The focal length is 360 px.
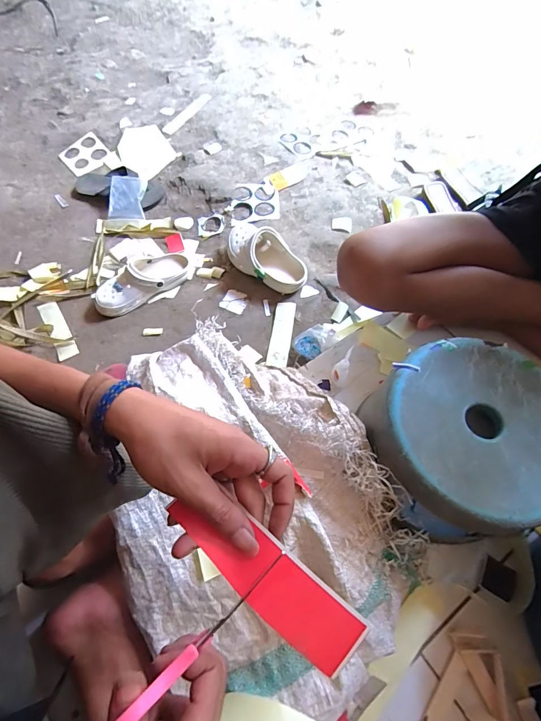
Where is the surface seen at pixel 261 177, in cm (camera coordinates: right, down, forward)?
(-2.5, -52.2, 102.5)

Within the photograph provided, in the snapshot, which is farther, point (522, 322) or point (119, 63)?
point (119, 63)

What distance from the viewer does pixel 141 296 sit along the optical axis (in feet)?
2.829

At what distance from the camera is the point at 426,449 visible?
0.403 meters

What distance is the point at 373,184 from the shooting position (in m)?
0.985

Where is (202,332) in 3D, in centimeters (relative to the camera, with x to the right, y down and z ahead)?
(-10.4, -4.3, 55.0)

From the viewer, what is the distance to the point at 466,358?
1.496ft

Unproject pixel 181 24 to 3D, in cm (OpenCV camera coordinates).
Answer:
(-34.9, -131.6, 140.0)

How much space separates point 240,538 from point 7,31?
2016 millimetres

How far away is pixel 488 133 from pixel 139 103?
110.7 cm

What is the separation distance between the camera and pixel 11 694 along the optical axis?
31.6 centimetres

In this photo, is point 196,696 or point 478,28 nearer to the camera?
point 196,696

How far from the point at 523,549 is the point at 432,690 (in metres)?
0.214

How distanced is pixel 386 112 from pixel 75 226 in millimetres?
1007

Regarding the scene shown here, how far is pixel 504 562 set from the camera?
19.27 inches

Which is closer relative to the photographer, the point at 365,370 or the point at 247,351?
the point at 365,370

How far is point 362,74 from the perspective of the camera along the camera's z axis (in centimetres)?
121.7

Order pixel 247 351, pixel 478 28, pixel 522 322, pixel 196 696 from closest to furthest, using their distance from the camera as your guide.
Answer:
1. pixel 196 696
2. pixel 522 322
3. pixel 247 351
4. pixel 478 28

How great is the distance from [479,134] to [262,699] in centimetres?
141.3

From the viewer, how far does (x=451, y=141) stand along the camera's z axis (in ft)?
3.459

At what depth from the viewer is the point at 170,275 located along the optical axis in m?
0.877

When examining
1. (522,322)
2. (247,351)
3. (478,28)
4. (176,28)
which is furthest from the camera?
(478,28)

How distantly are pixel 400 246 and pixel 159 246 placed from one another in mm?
691
